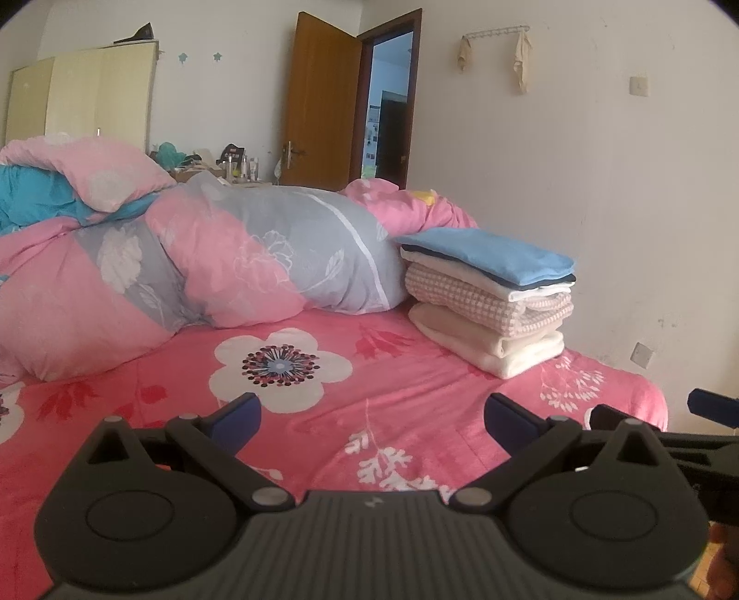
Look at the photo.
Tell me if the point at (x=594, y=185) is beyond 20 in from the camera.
Yes
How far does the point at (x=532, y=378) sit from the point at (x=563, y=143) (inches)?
47.6 in
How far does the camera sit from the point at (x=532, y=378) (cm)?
59.0 cm
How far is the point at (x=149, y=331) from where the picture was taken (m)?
0.533 m
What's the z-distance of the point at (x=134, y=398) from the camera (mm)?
443 mm
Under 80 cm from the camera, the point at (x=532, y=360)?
Yes
